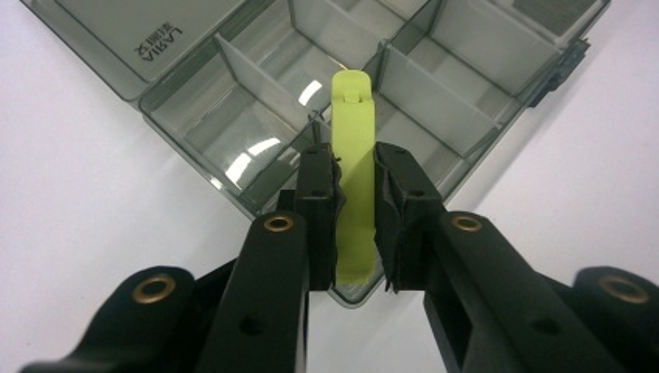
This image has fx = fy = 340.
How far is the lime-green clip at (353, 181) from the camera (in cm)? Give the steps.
Physical span: about 6.2 cm
Edge pixels: (352, 70), (354, 283)
Span in pixels = sqrt((354 - 352)^2 + (283 - 70)^2) = 213 px
Depth = focal length * physical span / span in pixels = 340 * 6.2 / 213 = 9.9 cm
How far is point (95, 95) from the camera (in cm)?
19.5
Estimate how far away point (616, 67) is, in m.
0.198
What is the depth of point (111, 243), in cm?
17.5
